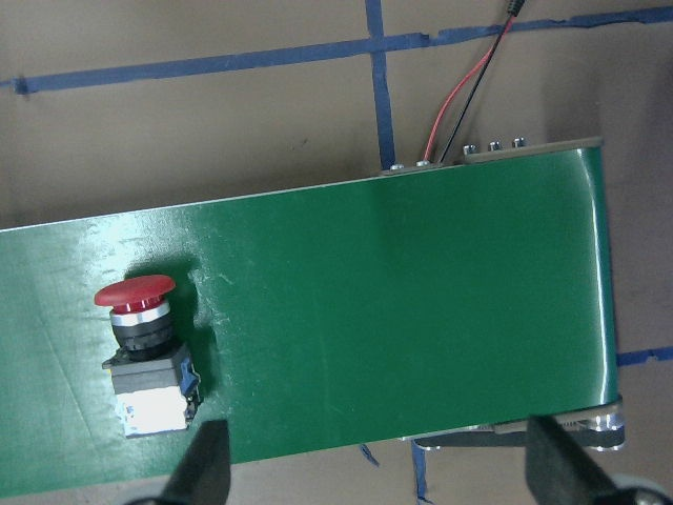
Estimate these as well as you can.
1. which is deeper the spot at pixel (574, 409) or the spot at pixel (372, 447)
The more distant is the spot at pixel (372, 447).
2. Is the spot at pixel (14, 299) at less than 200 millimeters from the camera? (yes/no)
No
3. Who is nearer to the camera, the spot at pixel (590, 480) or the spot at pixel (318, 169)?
The spot at pixel (590, 480) is closest.
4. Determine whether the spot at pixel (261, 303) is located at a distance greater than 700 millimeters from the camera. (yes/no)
No
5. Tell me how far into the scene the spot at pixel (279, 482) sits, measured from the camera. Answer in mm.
The spot at pixel (279, 482) sits about 362 millimeters away.
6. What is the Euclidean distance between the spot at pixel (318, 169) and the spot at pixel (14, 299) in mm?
Approximately 195 millimeters.
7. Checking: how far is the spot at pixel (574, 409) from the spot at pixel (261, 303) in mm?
About 192 millimeters apart.
